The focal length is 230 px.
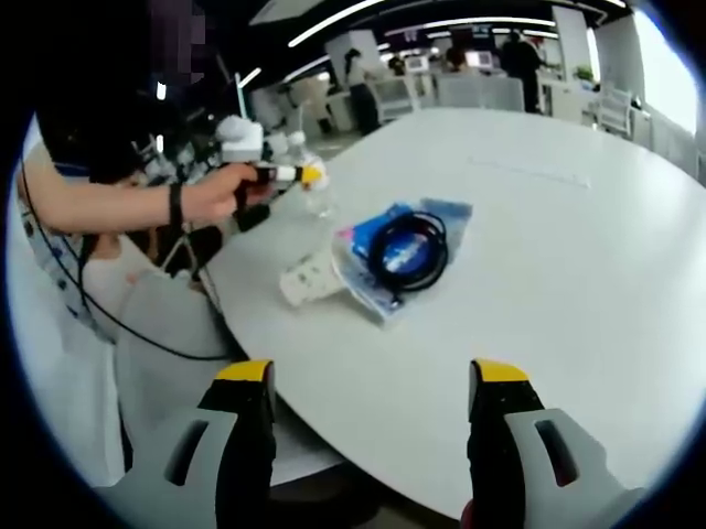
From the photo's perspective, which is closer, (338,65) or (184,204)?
(184,204)

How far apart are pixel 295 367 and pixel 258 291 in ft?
0.55

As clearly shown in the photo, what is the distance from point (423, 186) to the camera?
433 mm

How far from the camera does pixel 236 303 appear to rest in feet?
1.18

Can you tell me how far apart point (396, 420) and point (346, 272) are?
0.584 feet

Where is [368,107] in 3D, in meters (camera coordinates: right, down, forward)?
(0.083, -2.161, 2.852)

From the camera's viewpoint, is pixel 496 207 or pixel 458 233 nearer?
pixel 458 233

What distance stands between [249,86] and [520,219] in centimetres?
525.6

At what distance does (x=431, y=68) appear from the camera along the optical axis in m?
2.39

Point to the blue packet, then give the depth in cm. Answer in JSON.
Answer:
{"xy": [396, 256], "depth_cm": 29.9}

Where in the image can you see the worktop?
[575, 254]

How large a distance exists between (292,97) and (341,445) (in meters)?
5.11

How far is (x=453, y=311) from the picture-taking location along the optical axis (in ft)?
0.79

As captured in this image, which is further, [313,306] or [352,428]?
[313,306]

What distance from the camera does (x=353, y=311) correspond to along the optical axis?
281 mm

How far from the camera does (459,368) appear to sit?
19.4 cm

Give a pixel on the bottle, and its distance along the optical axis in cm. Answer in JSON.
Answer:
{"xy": [318, 201], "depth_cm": 43.7}

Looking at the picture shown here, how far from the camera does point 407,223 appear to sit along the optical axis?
31.2 cm

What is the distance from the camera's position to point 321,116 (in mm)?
3888

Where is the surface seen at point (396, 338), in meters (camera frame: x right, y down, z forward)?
(0.036, 0.086, 0.239)
